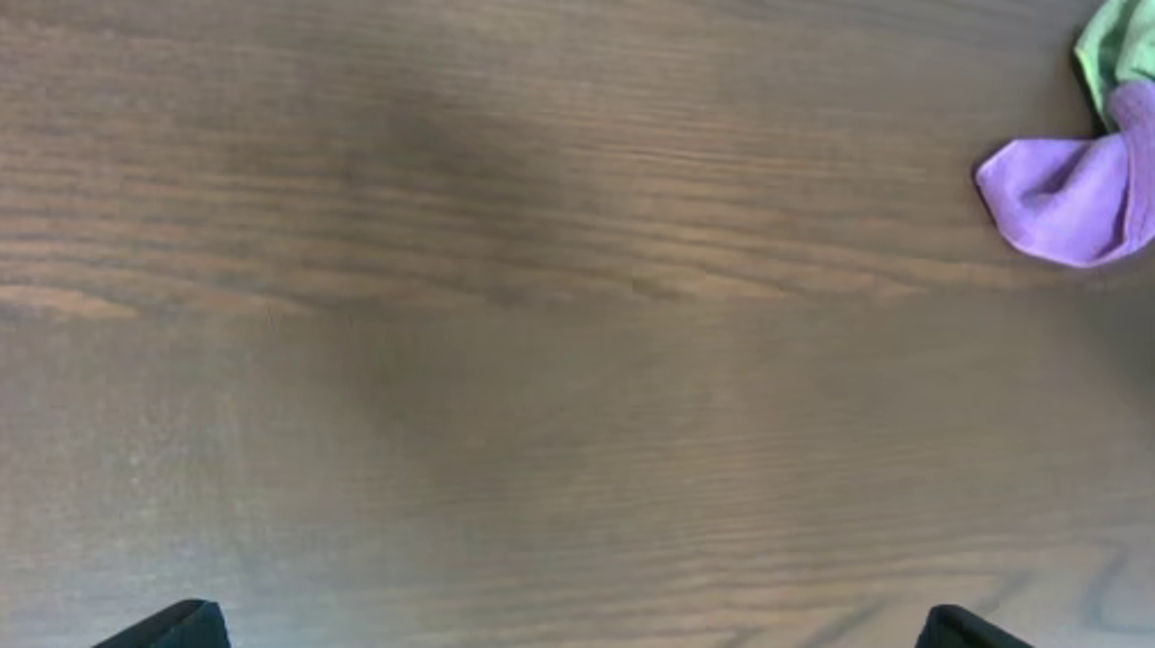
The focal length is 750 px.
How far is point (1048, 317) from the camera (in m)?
0.513
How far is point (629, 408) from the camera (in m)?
0.397
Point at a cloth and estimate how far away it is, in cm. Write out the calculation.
Pixel: (1087, 195)
Edges: (1128, 85), (1154, 234)
Apparent size = sqrt((1154 - 1128)^2 + (234 - 85)^2) = 151 px
Real size ≈ 11.0 cm
Distance = focal length * real size / apparent size = 750 * 11.0 / 151 = 54.6 cm
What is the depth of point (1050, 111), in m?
0.562
